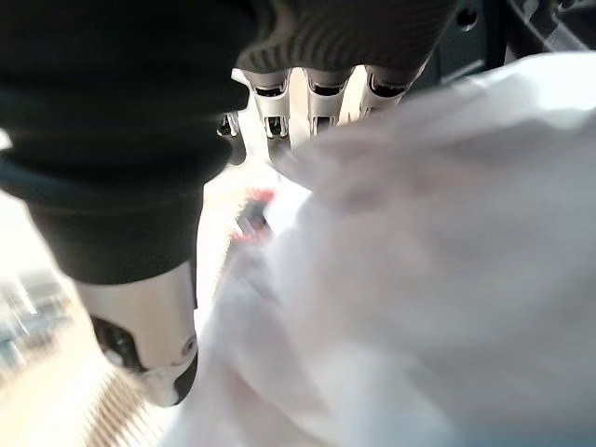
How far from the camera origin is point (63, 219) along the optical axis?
5.5 cm

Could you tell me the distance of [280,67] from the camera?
0.08 m

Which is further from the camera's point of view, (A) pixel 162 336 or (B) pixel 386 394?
(B) pixel 386 394

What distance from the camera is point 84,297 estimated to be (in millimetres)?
69

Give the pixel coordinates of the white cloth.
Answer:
[438, 280]

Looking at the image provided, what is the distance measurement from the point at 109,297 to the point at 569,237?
0.514ft

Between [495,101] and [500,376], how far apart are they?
0.11m

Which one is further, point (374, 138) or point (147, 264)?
point (374, 138)

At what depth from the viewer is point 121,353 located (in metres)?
0.08

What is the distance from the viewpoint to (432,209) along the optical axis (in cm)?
12.4

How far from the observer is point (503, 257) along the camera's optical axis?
115 mm

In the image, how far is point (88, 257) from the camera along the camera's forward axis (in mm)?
61

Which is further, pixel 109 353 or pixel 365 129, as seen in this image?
pixel 365 129

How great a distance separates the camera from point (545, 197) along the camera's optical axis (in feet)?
0.39

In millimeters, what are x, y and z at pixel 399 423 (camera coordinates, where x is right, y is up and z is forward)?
(44, -70, 110)

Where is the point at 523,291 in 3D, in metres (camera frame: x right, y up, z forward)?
(0.090, -0.020, 0.110)

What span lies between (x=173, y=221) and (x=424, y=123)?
11.5 centimetres
